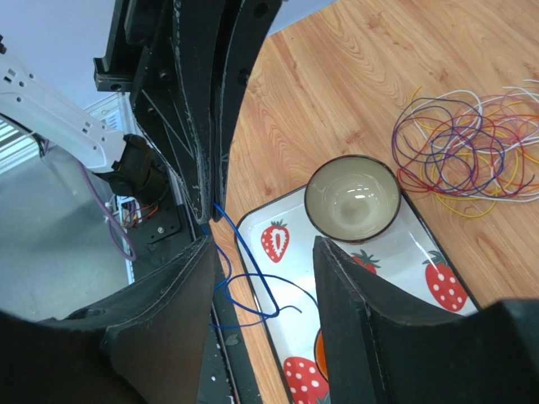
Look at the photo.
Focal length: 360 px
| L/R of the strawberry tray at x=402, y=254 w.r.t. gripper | right |
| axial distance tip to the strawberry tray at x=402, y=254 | 18 cm |
